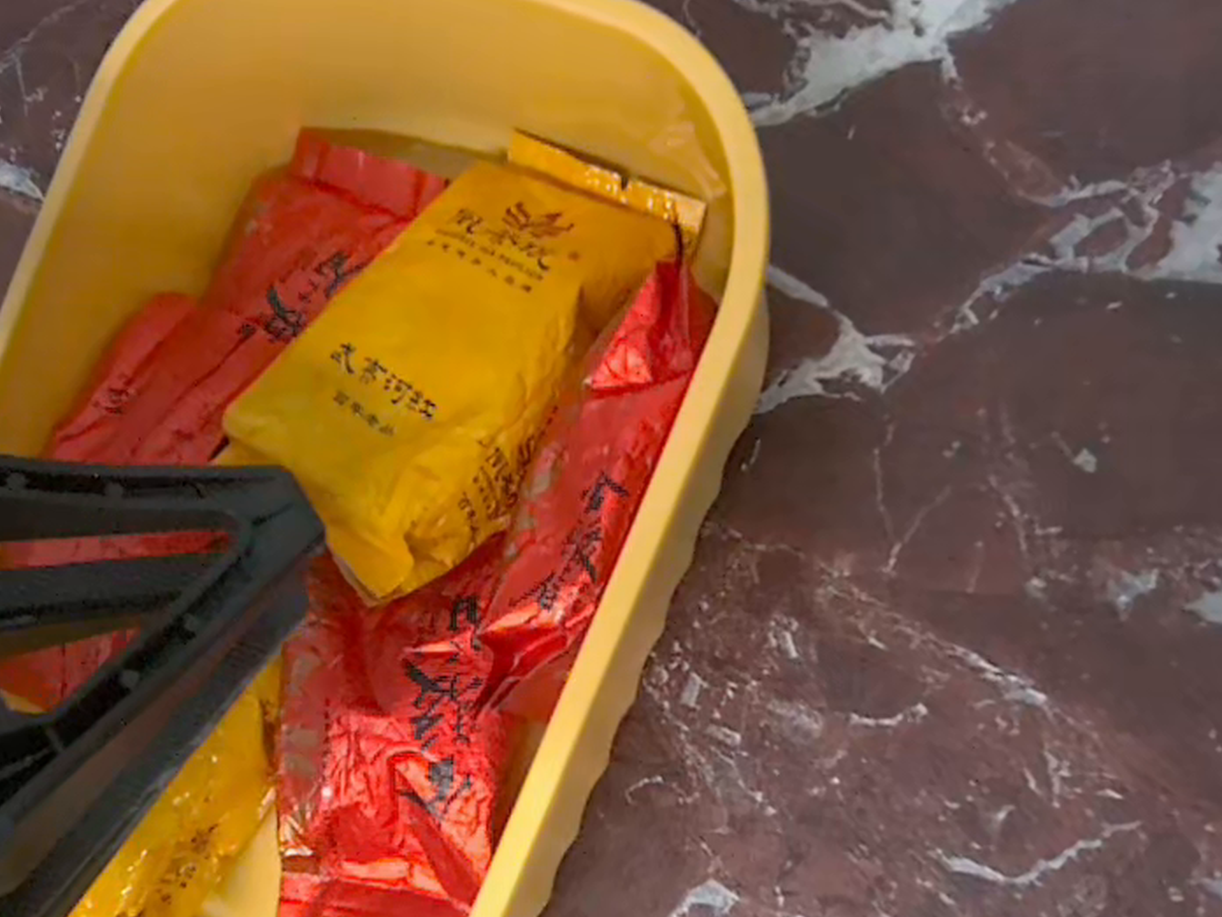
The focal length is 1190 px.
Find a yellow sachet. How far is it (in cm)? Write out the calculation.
Position in the image: (404, 403)
Endpoints: (369, 264), (538, 429)
Apparent size = sqrt((538 - 369)^2 + (429 - 264)^2) = 236 px
True size ≈ 5.2 cm
Depth = focal length * true size / apparent size = 1190 * 5.2 / 236 = 26.2 cm
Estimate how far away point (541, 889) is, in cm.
25.6
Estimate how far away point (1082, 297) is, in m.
0.248
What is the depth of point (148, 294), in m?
0.294
